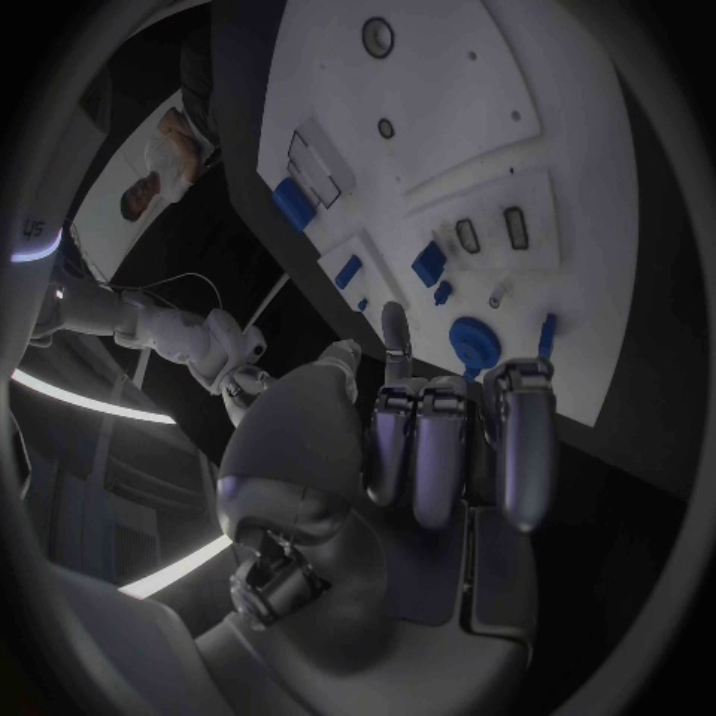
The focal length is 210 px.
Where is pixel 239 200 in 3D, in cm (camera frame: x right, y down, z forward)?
(-33.0, -34.4, 43.0)

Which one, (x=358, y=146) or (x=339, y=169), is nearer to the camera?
(x=358, y=146)

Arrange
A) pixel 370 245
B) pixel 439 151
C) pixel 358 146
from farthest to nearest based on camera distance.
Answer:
pixel 370 245, pixel 358 146, pixel 439 151

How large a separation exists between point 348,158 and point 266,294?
132.0 centimetres

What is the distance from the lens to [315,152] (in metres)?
0.143

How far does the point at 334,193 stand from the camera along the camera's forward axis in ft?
0.547

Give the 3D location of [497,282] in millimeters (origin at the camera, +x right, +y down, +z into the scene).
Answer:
(106, -48, 134)

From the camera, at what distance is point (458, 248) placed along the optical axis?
13.4 centimetres

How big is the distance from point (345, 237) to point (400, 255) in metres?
0.087

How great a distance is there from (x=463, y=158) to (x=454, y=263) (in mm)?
71

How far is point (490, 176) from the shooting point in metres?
0.088

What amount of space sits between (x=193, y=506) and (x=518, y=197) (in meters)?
2.803

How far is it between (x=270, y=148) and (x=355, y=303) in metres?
0.231

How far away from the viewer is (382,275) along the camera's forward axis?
0.230 metres

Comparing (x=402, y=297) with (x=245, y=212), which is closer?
(x=402, y=297)

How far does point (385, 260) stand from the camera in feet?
0.730

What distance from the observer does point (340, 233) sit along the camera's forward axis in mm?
246

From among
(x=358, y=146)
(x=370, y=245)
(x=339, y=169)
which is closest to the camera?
(x=358, y=146)

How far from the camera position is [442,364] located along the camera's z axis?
29.0 centimetres

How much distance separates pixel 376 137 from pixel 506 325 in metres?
0.161

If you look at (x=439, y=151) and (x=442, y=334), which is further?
(x=442, y=334)

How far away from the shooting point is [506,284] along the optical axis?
129 mm

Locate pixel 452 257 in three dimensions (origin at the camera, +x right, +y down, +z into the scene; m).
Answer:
(0.072, -0.065, 0.145)
